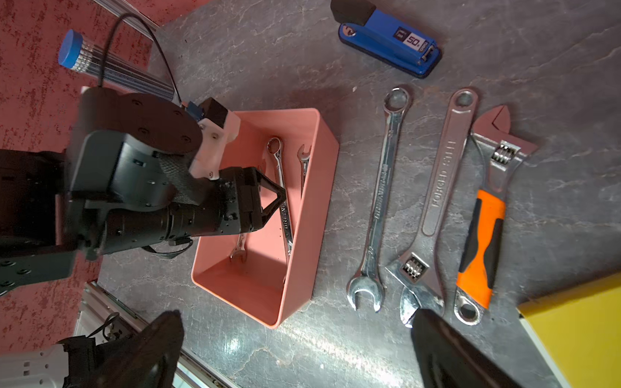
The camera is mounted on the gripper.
(1) Find the depth of the spot at pixel (182, 362). Tell me briefly.
Solution: It's 17.1 inches away.
(2) i need the depth for the spot at pixel (182, 361)
Tell me briefly.
Solution: That's 17.1 inches.
(3) How far do you reckon the spot at pixel (511, 140) is from the spot at pixel (182, 362)? Tell me briefly.
Solution: It's about 22.2 inches.
(4) What's the camera depth reading for the spot at pixel (44, 4)? Tell me briefly.
Solution: About 20.7 inches from the camera.
(5) distance camera the spot at pixel (267, 127)
Tell me briefly.
Solution: Approximately 14.8 inches.
(6) Work out how far the spot at pixel (44, 4) is from the spot at pixel (486, 25). Tell me briefly.
Solution: About 35.3 inches apart.
(7) Given 8 inches, is the spot at pixel (486, 25) nearer the camera than that?
Solution: no
